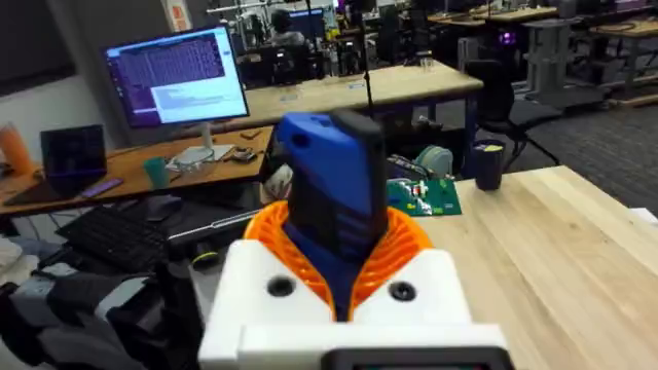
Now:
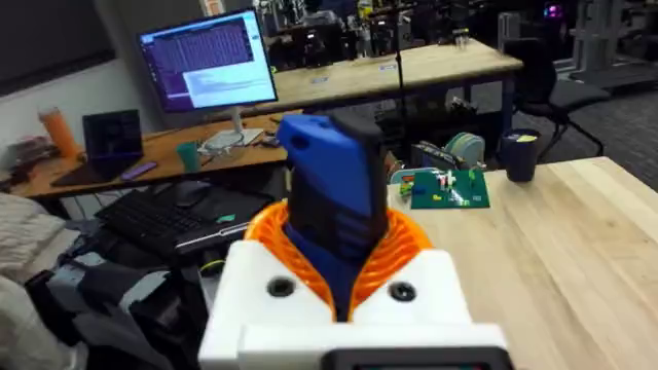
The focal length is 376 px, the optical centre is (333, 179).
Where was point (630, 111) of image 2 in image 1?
[581, 129]
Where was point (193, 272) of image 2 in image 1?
[183, 267]
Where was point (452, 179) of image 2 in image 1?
[425, 188]
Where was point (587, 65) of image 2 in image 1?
[540, 87]
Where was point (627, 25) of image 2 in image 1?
[573, 51]
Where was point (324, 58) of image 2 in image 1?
[293, 77]
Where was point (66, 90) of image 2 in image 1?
[21, 106]
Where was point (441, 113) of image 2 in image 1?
[409, 130]
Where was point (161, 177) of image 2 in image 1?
[127, 193]
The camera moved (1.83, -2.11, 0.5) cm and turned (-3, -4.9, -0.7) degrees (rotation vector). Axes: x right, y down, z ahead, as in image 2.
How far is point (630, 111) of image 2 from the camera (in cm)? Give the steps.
In image 1: (581, 129)
Lens distortion: small
Without the rotation = (581, 129) rotated by (3, 4.9, 0.7) degrees = (633, 108)
Disparity in x = 633 - 630 = 3 px, too small to triangulate
Depth by eye: about 289.7 cm
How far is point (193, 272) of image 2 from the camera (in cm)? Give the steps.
In image 1: (183, 267)
Lens distortion: small
Without the rotation = (183, 267) rotated by (3, 4.9, 0.7) degrees = (220, 243)
Disparity in y = 243 - 272 = -29 px
Pixels from centre = 243 - 179 = 64 px
Depth = (focal length * move down - pixels from centre * move ahead) / disparity = (376 * (-2.11) - 64 * 0.5) / (-29) = (-793.36 - 32) / (-29) = -825.36 / (-29) = 28.5 cm
